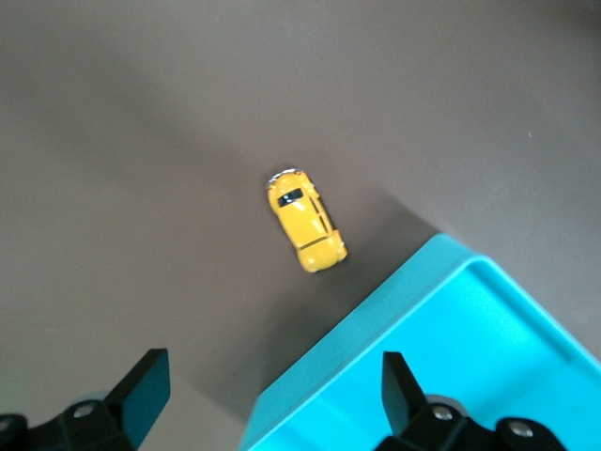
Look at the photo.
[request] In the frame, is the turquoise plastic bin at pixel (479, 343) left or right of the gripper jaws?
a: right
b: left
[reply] a: right
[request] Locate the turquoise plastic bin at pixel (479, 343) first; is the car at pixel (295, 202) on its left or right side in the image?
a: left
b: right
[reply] a: left
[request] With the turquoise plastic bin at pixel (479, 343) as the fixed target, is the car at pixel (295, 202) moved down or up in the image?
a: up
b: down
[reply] b: down
